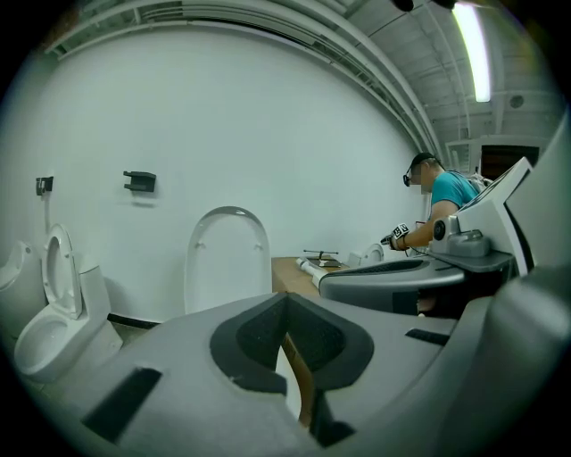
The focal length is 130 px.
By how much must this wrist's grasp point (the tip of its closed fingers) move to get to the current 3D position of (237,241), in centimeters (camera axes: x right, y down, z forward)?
(-22.6, 1.5, 48.5)

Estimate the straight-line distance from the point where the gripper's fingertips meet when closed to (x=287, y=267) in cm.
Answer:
72.7

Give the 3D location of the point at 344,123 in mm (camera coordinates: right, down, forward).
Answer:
(547, -952, 1013)

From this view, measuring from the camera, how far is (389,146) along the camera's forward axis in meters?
1.356

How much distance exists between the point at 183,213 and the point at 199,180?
0.215 metres

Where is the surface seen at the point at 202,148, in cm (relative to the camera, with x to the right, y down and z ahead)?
(-48.8, -46.1, 66.1)

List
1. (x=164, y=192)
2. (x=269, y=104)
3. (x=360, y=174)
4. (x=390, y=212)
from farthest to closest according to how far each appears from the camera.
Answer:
(x=390, y=212) > (x=360, y=174) > (x=269, y=104) > (x=164, y=192)

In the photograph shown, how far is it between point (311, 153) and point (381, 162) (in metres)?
1.013

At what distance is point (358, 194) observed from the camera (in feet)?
3.842

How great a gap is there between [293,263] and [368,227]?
935 millimetres

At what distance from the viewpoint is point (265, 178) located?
0.834 meters

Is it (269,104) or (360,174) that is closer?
(269,104)

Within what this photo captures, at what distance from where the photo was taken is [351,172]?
3.628 ft

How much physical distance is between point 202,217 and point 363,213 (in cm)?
133.4

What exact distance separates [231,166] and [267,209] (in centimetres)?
34.7

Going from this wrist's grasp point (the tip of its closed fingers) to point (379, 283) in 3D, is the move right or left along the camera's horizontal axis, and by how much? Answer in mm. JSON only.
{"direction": "right", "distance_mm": 48}

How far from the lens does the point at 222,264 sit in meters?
0.559

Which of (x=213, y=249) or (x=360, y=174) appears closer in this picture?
(x=213, y=249)

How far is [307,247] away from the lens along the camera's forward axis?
1.018 m

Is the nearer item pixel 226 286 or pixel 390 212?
pixel 226 286

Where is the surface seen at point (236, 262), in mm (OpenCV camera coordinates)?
(-224, 168, 589)

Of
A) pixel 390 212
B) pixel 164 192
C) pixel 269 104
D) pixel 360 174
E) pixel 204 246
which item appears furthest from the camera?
pixel 390 212

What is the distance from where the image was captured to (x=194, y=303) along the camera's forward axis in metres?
0.444

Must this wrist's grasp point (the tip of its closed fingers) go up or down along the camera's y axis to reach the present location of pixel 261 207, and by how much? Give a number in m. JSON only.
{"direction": "up", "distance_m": 0.175}

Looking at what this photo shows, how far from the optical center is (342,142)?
1.026 meters

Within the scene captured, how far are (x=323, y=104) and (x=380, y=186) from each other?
1.042m

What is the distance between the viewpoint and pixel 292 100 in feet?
2.625
